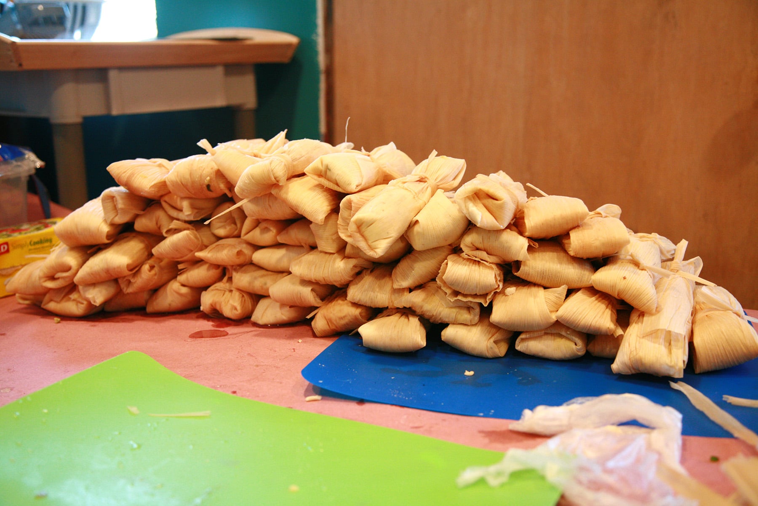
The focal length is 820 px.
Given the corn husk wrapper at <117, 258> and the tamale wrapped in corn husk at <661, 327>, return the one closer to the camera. tamale wrapped in corn husk
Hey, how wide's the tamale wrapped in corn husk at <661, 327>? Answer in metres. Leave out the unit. 0.059
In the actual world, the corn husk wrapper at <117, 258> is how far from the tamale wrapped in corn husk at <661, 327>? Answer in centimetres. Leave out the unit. 59.3
